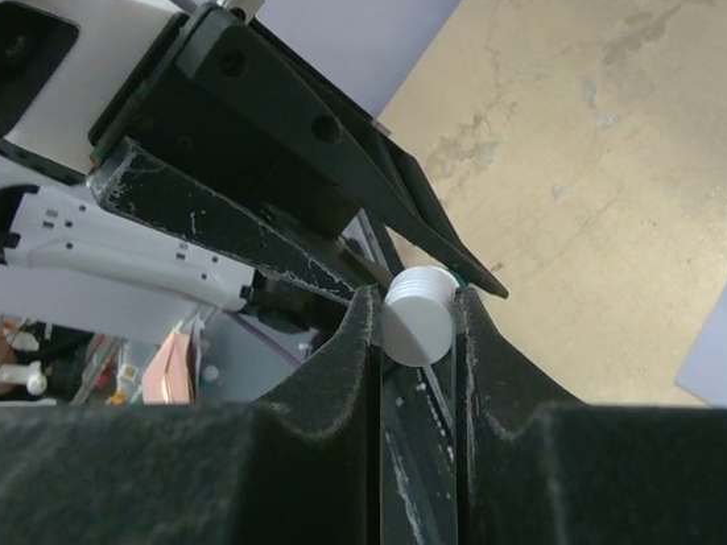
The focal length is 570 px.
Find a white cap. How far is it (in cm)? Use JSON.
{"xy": [418, 330], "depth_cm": 14.1}
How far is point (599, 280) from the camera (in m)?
0.44
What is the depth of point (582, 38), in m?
0.54
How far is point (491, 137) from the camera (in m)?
0.59
